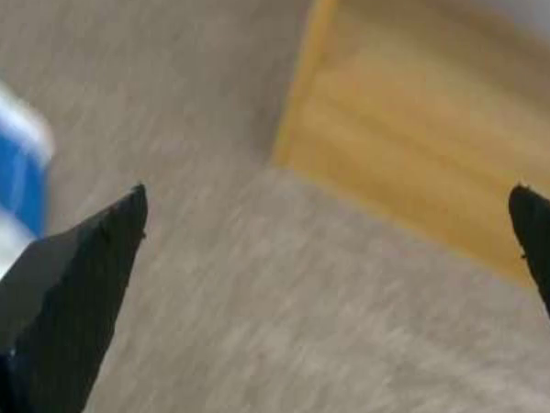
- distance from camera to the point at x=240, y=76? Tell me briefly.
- The point at x=240, y=76 sits about 52.8 cm away.
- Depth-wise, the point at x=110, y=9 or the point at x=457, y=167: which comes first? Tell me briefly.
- Pretty sure it's the point at x=457, y=167.
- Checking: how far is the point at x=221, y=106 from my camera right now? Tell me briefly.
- Close to 48.4 cm.
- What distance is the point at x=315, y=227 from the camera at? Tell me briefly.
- Depth: 42.2 cm.
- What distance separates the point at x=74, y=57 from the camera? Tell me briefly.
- Around 45.4 cm.
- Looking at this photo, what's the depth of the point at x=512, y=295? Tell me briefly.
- I'd estimate 43.8 cm.
